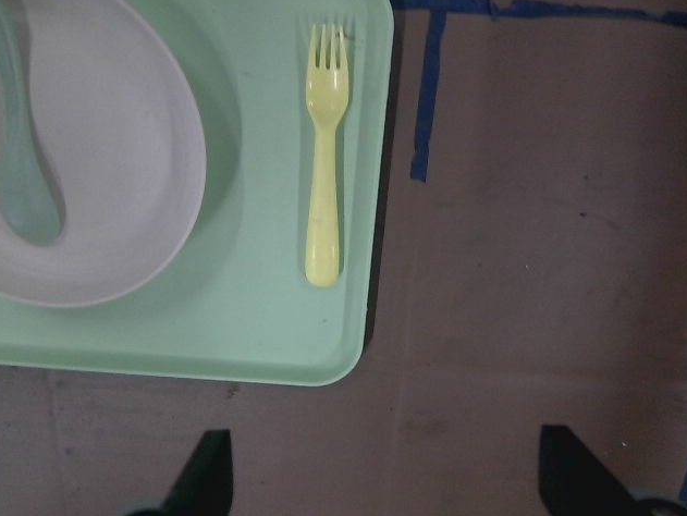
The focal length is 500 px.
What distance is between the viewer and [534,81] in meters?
0.298

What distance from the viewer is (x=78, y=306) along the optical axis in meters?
0.319

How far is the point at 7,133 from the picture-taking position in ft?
0.994

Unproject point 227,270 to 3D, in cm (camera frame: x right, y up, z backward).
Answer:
(-7.8, -0.8, -33.7)

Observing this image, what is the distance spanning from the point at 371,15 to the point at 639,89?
0.167m

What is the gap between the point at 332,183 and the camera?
12.31 inches

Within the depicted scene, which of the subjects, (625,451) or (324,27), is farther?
(625,451)

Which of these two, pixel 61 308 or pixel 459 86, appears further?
pixel 61 308

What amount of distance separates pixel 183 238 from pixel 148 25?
0.119 m

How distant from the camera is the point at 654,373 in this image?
1.174ft

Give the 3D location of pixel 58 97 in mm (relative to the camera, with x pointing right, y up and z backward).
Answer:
(-171, 96, -302)

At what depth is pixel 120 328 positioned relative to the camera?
0.350m

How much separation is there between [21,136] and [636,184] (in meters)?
0.380

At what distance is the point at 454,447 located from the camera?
379 millimetres

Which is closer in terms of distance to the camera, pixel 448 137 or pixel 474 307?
pixel 448 137

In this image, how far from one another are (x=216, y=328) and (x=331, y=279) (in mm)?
89

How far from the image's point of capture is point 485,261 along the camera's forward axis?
334 millimetres

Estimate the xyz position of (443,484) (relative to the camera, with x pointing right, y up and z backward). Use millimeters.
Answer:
(78, -176, -390)

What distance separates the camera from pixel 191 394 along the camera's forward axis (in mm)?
368

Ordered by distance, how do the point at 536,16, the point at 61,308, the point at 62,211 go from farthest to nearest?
the point at 61,308, the point at 62,211, the point at 536,16

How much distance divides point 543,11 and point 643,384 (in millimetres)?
266

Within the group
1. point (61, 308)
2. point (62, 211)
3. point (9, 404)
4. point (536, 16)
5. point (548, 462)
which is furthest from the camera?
point (9, 404)

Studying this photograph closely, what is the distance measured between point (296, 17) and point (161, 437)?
308 mm
